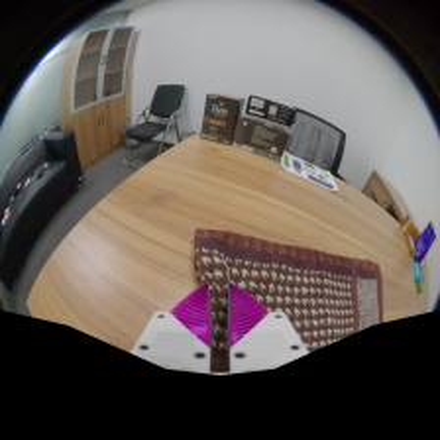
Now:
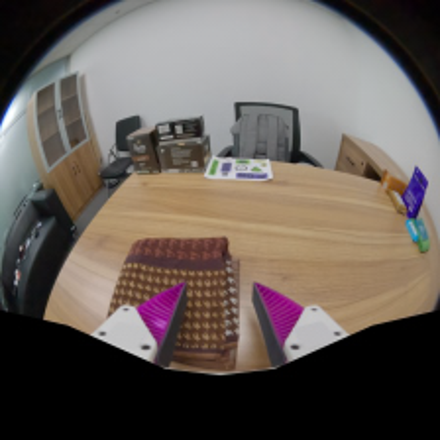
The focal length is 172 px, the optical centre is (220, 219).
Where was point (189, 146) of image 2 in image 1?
[276, 131]
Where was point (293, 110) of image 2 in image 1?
[341, 134]
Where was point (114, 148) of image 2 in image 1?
[148, 110]
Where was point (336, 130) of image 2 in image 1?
[368, 164]
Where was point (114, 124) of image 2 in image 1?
[155, 87]
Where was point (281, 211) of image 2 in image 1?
[348, 222]
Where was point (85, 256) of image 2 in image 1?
[130, 211]
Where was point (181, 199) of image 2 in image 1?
[263, 180]
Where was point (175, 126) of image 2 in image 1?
[271, 106]
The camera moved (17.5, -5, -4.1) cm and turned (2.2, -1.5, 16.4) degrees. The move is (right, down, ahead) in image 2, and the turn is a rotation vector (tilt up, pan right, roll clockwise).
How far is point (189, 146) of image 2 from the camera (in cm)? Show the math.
Match in image 1: (276, 131)
Lens distortion: too large to triangulate
Depth ~ 44.4 cm
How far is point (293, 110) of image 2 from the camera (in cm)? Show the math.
Match in image 1: (341, 134)
Lens distortion: too large to triangulate
Depth ~ 85.2 cm
